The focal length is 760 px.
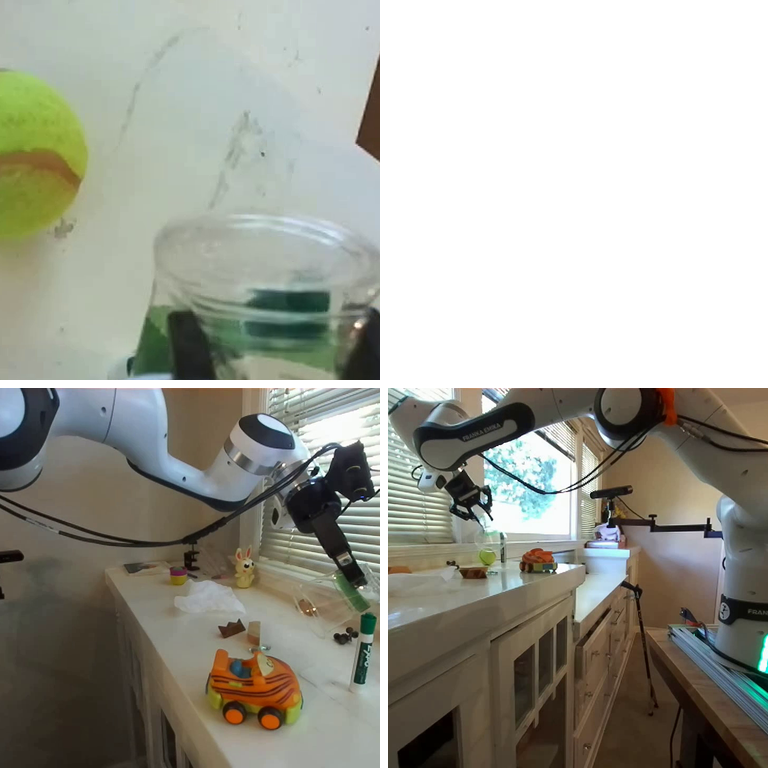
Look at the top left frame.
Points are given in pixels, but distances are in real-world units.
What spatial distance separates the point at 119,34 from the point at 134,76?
2.3 cm

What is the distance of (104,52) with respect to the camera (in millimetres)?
376

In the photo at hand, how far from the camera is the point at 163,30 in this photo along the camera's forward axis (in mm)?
405

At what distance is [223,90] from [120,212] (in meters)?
0.105

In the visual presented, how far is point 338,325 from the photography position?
0.176 meters

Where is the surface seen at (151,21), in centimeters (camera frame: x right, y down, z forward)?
(-2.0, -8.7, 40.2)

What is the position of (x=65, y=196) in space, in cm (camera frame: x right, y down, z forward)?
(-4.6, 0.2, 27.7)

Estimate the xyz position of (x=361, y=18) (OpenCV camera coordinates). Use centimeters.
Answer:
(18.8, -18.8, 88.2)

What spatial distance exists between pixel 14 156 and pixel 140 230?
0.101m

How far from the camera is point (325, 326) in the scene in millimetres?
176

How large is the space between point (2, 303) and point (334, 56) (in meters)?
0.606

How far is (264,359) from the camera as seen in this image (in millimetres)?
173

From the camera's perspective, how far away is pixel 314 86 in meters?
0.791

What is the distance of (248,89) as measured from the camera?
42.2 centimetres

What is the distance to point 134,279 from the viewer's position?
1.098ft

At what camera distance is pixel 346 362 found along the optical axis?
0.162 metres
